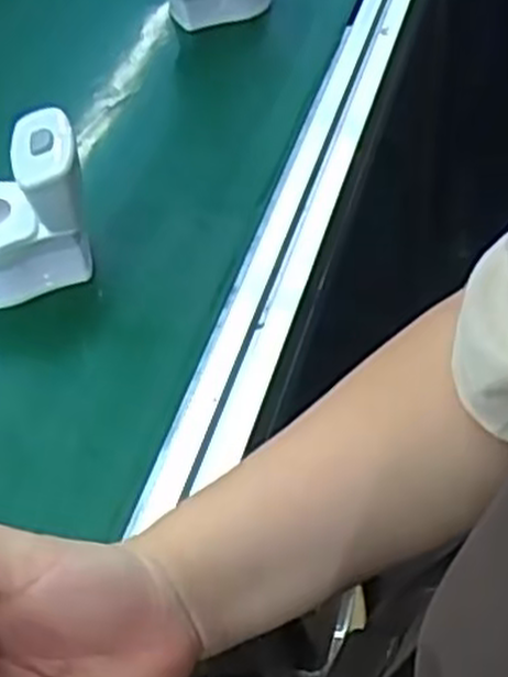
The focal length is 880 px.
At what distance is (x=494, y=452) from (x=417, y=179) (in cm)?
119.0

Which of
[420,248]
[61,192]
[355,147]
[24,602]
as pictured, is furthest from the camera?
[420,248]

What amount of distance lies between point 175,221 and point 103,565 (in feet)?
1.017

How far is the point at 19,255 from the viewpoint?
54.5cm

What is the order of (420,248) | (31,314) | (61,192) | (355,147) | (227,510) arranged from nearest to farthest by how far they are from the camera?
(227,510) < (61,192) < (31,314) < (355,147) < (420,248)

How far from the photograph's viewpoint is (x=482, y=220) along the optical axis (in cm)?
163.6

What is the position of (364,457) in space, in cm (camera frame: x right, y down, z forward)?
(4.9, 5.3, 38.8)

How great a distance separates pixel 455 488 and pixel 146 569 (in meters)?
0.139

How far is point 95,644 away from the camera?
35.2 cm

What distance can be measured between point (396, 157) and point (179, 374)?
102.4 centimetres

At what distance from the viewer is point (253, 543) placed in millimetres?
373

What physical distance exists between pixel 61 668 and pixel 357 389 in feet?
0.577

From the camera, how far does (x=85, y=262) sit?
0.564 m

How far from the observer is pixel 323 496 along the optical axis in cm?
38.3

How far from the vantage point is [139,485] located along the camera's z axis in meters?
0.482

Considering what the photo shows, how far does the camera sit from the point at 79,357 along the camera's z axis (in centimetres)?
54.3

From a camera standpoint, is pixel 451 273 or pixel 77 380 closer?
pixel 77 380

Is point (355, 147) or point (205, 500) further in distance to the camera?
point (355, 147)

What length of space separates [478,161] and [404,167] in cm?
14.7

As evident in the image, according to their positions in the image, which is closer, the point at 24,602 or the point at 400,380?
the point at 24,602

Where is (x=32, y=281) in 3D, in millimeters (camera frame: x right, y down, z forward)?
(-139, -35, 562)

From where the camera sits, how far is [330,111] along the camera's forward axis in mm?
703

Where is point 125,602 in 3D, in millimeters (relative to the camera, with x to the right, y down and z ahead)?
(-51, 106, 352)
